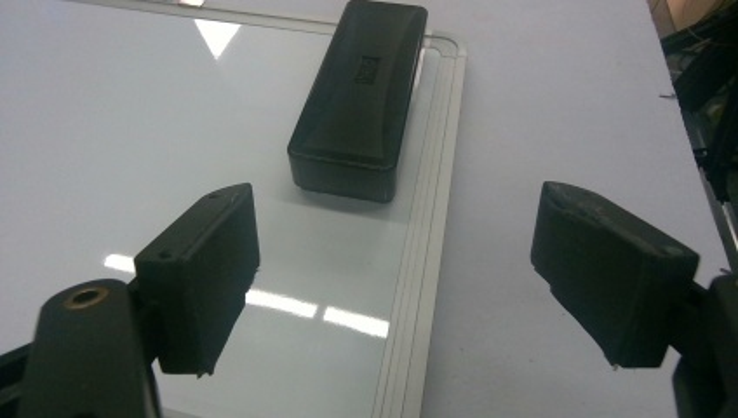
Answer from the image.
### From this vantage point, how far off is the eraser seen at 361,98? Roughly is fine. Spell it out.
One hundred eighty-seven millimetres

### I want to know how far point 35,272 is from the camera. Roughly is fine. Spell it out.
One hundred seventy-four millimetres

### Is distance camera to point 604,33 smaller than 400 millimetres?
Yes

### From where this photo was taken, how far away is point 477,100? Roughly is fine. Spell it out.
Two hundred forty-one millimetres

### 300 millimetres: is point 350,119 farther than that from the camera?
No

### Find which of point 80,86 and point 521,326 lies farther from the camera.
Point 80,86

